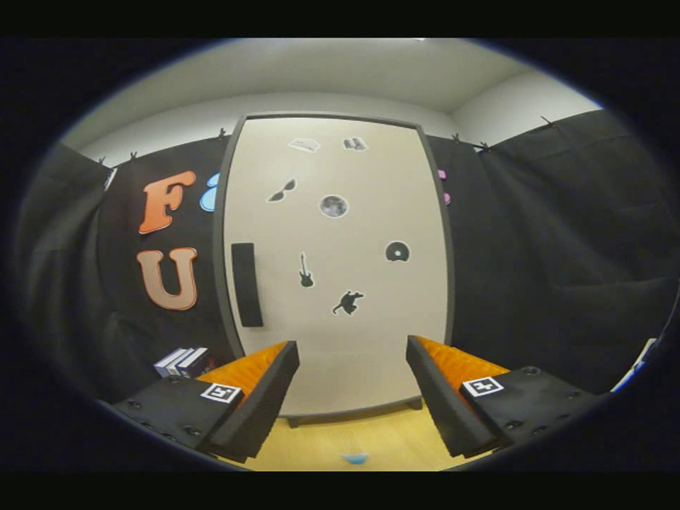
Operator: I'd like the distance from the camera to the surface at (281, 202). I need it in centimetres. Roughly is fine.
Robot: 33 centimetres
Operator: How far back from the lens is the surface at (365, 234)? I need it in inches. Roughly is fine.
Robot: 14 inches
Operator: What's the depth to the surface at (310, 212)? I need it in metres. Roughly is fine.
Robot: 0.34 metres
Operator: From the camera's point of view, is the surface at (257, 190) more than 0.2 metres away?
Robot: yes
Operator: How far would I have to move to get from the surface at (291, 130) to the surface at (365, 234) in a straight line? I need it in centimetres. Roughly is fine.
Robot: 25 centimetres
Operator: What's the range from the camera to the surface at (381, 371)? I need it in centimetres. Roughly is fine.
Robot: 36 centimetres
